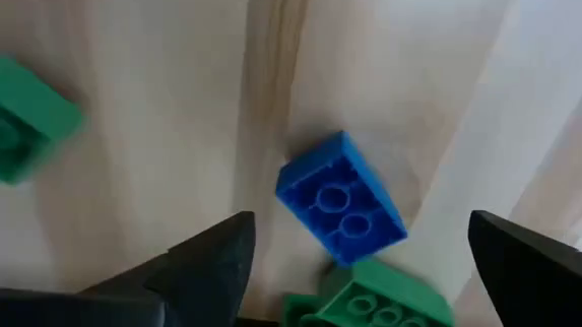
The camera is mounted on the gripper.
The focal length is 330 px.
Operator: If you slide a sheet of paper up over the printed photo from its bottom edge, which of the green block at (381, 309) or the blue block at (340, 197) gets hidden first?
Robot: the green block
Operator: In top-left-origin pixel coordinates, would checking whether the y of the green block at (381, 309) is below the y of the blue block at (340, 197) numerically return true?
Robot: no
